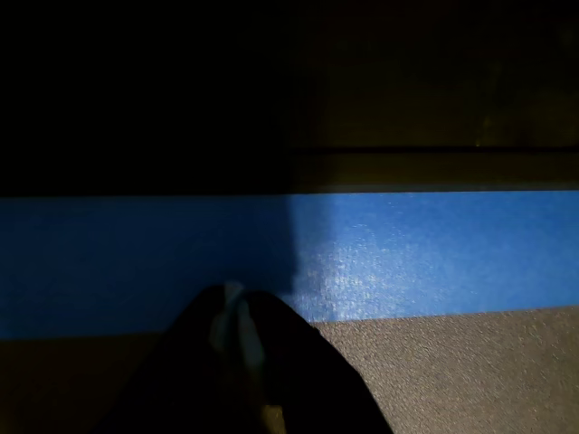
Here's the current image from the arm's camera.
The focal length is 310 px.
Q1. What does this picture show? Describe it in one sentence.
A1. A dimly lit close-up shows a blue strip running across the view between a dark area above and a brownish surface below, with a dark gripper at the bottom edge.

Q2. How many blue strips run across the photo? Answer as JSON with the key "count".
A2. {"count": 1}

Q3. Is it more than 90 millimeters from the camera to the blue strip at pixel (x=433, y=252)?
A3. Yes.

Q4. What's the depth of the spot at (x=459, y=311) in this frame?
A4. Around 121 millimeters.

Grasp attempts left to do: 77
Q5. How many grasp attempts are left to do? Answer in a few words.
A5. 77 grasp attempts

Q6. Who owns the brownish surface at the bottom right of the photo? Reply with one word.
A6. Unknown

